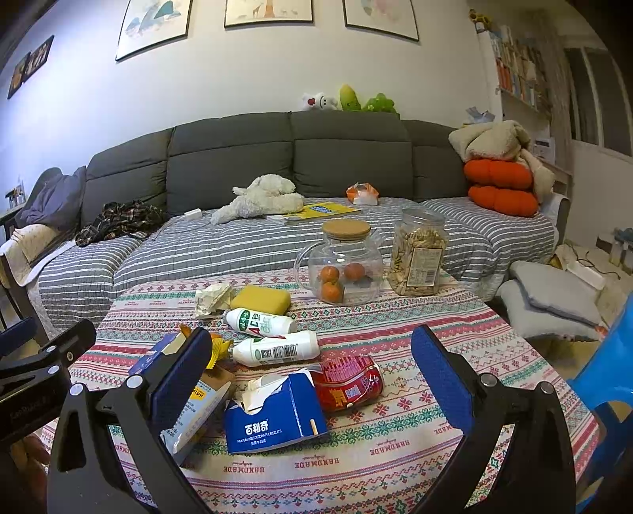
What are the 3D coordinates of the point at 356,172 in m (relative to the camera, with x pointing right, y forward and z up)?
(0.199, 1.004, 0.390)

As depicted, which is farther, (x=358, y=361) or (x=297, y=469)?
(x=358, y=361)

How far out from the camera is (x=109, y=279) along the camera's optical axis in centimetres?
48.4

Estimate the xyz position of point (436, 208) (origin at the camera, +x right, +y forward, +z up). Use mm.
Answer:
(538, 933, 231)

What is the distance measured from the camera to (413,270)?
40.9 centimetres

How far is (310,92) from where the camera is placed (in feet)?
3.463

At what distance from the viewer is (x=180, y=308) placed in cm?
40.8

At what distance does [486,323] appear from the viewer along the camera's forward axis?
33.6cm

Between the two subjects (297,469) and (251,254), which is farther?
(251,254)

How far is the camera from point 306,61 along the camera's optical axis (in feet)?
3.230

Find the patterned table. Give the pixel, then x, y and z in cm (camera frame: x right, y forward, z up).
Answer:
(455,328), at (23.0, 33.0, -10.7)

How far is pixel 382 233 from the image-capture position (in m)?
0.595

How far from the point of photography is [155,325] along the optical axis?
362 mm

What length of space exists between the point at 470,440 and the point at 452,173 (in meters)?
1.293

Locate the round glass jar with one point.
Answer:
(340, 261)

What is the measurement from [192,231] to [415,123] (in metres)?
1.200

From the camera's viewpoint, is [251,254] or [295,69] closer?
[251,254]

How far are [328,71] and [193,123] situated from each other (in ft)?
2.495

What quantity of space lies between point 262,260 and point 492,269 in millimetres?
715
